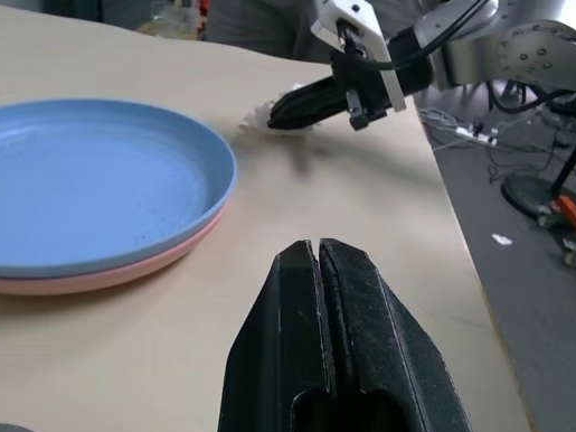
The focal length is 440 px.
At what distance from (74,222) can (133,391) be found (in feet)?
0.391

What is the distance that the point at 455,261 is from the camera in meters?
0.308

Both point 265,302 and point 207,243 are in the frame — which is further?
point 207,243

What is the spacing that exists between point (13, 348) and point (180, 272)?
0.291 ft

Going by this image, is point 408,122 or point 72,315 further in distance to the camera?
point 408,122

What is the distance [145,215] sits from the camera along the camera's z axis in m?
0.275

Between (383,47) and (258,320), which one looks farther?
(383,47)

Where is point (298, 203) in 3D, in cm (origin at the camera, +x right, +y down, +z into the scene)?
(0.7, -1.0, 32.8)

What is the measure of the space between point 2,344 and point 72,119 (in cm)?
19.8

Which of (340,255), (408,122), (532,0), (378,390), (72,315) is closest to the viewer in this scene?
(378,390)

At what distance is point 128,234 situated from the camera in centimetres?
25.8

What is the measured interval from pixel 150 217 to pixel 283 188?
0.108 m

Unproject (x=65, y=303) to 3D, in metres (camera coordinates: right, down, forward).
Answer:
(-0.113, 0.045, 0.219)

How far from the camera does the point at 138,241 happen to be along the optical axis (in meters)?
0.254

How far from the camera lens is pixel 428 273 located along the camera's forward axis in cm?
29.3

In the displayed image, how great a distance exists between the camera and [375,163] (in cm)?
39.9

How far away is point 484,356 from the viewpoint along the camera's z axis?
0.246 m

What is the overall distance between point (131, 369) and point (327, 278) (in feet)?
0.503

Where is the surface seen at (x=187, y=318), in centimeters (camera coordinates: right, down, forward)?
(-5.2, 5.3, 22.5)

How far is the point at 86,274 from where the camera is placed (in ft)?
0.676

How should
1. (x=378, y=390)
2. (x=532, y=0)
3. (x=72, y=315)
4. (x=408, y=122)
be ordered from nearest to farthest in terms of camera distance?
1. (x=378, y=390)
2. (x=72, y=315)
3. (x=532, y=0)
4. (x=408, y=122)

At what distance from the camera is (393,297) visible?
76 millimetres

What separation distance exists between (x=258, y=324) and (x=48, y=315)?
18.4 centimetres
